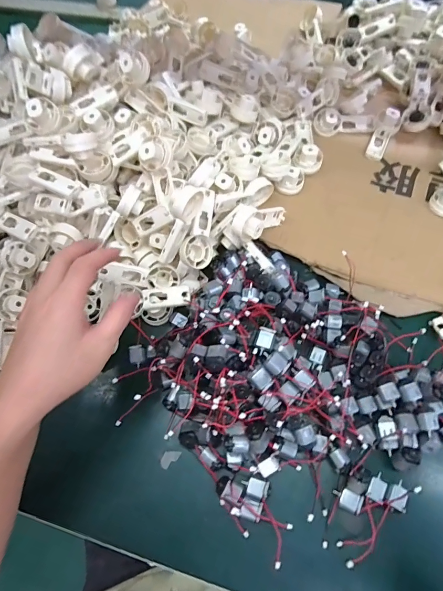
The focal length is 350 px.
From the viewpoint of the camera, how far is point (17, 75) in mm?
447

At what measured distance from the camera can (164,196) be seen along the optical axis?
424 mm

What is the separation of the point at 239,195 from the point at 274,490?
1.083 ft

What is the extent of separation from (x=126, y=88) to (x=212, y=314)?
0.332 m

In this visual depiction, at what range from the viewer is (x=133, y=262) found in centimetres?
43.8

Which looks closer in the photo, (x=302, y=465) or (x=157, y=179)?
(x=302, y=465)

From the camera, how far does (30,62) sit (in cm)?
44.7

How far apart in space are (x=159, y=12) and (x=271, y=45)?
0.230 m

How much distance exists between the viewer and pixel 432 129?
54.3 centimetres

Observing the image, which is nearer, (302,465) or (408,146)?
(302,465)

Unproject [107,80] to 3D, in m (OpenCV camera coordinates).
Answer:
(-0.156, -0.296, 0.487)

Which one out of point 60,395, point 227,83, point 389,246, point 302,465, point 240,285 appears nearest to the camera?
point 60,395

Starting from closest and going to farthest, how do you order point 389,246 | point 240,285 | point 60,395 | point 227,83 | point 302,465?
point 60,395, point 302,465, point 240,285, point 389,246, point 227,83

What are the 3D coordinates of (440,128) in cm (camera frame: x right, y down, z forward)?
(33.0, -25.1, 53.4)

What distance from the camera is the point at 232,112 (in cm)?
50.4

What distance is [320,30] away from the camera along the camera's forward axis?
2.035 feet

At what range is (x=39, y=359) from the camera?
0.261m

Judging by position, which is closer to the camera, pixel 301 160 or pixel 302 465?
pixel 302 465

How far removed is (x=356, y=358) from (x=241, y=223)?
0.638 ft

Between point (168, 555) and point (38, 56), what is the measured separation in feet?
1.968

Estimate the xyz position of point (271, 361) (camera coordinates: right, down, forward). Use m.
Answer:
(0.048, 0.064, 0.344)

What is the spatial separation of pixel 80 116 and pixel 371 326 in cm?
42.1

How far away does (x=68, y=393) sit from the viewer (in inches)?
10.82
